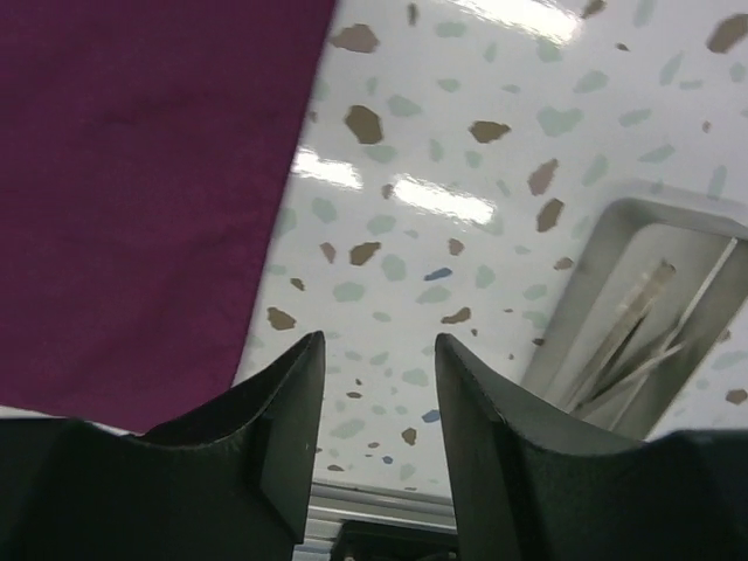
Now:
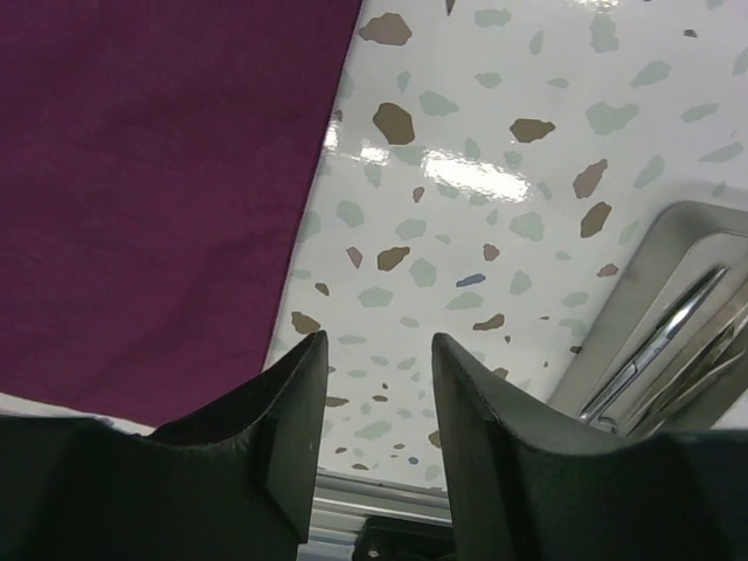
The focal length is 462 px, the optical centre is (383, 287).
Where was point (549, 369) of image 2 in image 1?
[515, 362]
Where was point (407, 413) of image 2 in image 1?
[380, 409]
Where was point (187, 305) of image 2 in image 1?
[165, 301]
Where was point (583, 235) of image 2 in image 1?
[540, 230]
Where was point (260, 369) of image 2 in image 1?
[237, 367]
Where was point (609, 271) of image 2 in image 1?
[565, 264]
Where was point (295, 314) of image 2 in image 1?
[271, 310]
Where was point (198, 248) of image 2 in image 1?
[177, 243]
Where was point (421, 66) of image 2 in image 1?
[388, 71]
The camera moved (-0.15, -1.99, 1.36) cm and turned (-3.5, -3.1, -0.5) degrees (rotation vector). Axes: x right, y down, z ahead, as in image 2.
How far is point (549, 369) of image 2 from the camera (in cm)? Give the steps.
Same point in image 1: (515, 362)
Lens distortion: small
Corrected for the turn = (515, 362) rotated by (3.5, 3.1, 0.5) degrees = (541, 336)
Disparity in y = 336 - 369 = -33 px
Pixels from centre = 336 - 287 = 49 px
Depth = (focal length * move down - pixels from centre * move ahead) / disparity = (462 * (-1.99) - 49 * 1.36) / (-33) = (-919.38 - 66.64) / (-33) = -986.02 / (-33) = 29.9 cm
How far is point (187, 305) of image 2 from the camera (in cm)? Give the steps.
Same point in image 1: (165, 301)
Lens distortion: small
Corrected for the turn = (165, 301) rotated by (3.5, 3.1, 0.5) degrees = (195, 271)
Disparity in y = 271 - 305 = -34 px
Pixels from centre = 271 - 287 = -16 px
Depth = (focal length * move down - pixels from centre * move ahead) / disparity = (462 * (-1.99) - (-16) * 1.36) / (-34) = (-919.38 - (-21.76)) / (-34) = -897.62 / (-34) = 26.4 cm
